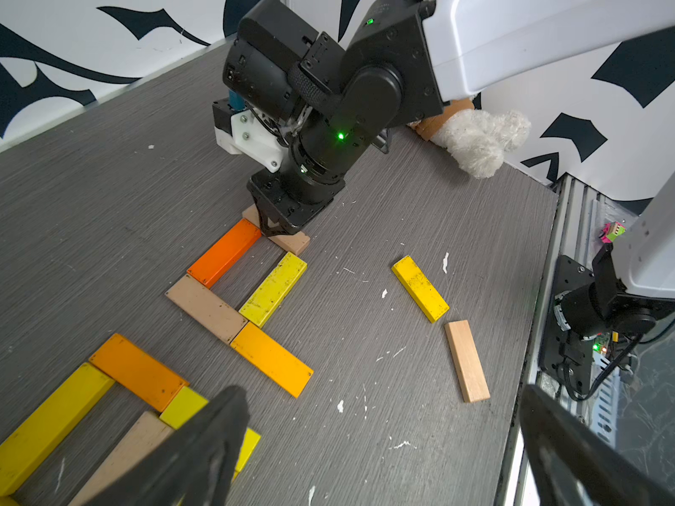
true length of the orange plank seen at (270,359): 9 cm
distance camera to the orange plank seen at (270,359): 31 cm
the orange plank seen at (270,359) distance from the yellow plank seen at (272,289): 7 cm
